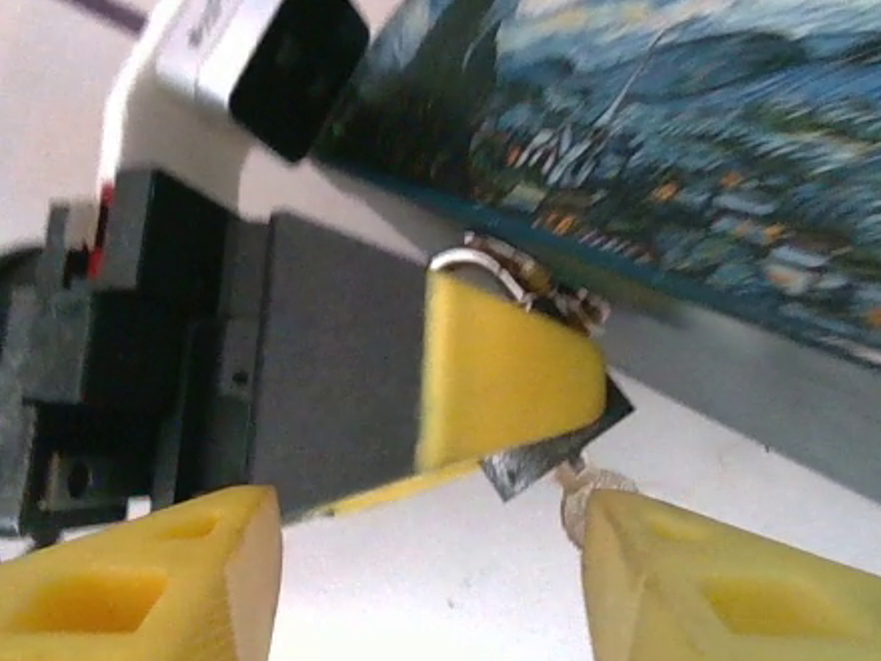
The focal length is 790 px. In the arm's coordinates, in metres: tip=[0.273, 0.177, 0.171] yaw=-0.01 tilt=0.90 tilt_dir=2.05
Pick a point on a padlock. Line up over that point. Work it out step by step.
Padlock: at (551, 455)
Going straight down, the gripper lands at: (708, 505)
Gap right in the picture: about -0.009 m
Gap up in the picture: about 0.011 m
Picture right, in the arm's axes = (cos(yaw), sin(yaw)) = (cos(-0.01), sin(-0.01)) = (1.000, -0.010)
Picture up, in the arm's axes = (-sin(yaw), cos(yaw)) = (0.010, 1.000)
Move = gap right * picture right + gap up * picture up = -0.009 * (1.000, -0.010) + 0.011 * (0.010, 1.000) = (-0.009, 0.011) m
Goal = tip + move = (0.273, 0.177) + (-0.009, 0.011) = (0.264, 0.188) m
Length of the move = sqrt((-0.009)^2 + 0.011^2) = 0.014 m
Lined up to begin with (within 0.02 m)? 0.014 < 0.02, so yes
